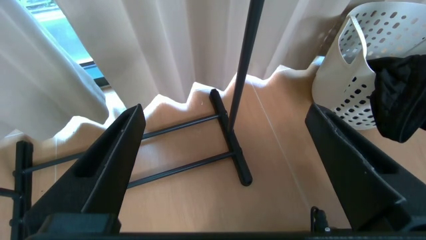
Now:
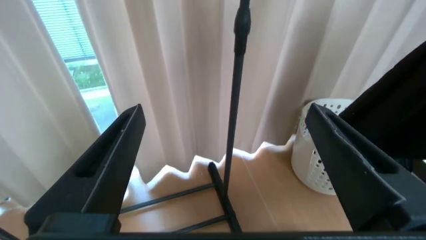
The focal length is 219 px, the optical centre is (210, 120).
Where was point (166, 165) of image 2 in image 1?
[159, 95]
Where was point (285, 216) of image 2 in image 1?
[300, 153]
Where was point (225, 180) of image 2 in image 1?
[232, 115]
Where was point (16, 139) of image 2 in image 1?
out of view
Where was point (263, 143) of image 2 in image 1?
[280, 66]
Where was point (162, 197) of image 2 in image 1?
[156, 130]
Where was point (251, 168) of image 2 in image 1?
[263, 97]
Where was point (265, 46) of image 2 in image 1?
out of view
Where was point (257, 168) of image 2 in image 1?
[270, 97]
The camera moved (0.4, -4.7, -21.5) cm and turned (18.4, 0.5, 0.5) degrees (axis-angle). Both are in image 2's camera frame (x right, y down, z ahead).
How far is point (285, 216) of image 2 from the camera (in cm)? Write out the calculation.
Same point in image 1: (300, 153)
Lens distortion: small
With the camera's turn undone = (300, 153) rotated by (-18.4, -0.5, -0.5) degrees = (308, 230)
Disparity in x = 308 - 285 = 23 px
Pixels from centre = 308 - 210 = 98 px
Depth = (focal length * move right - pixels from centre * move ahead) / disparity = (219 * 0.4 - 98 * (-21.5)) / 23 = (87.6 - (-2107)) / 23 = 2194.6 / 23 = 95.4 cm
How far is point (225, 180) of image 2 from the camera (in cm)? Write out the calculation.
Same point in image 1: (232, 115)
Lens distortion: small
With the camera's turn undone = (232, 115) rotated by (-18.4, -0.5, -0.5) degrees = (231, 187)
Disparity in y = 187 - 180 = 7 px, too small to triangulate
Depth ≈ 87.4 cm
